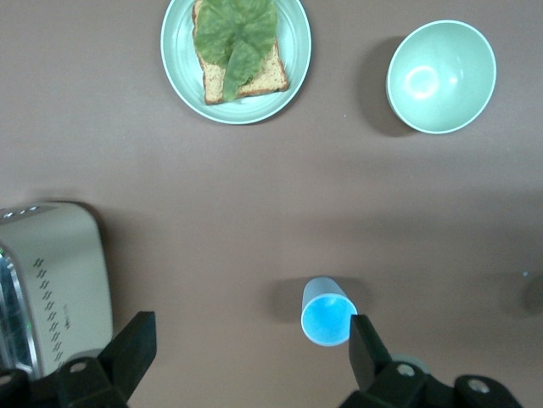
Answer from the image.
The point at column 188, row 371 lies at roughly 55.9 centimetres from the camera.
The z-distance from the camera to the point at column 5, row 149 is 48.5 centimetres.
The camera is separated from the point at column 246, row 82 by 44.2 centimetres.
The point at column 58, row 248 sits 40.4 centimetres from the camera.
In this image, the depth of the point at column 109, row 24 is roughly 44.8 centimetres.
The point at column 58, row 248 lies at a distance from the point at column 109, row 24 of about 30.9 centimetres.
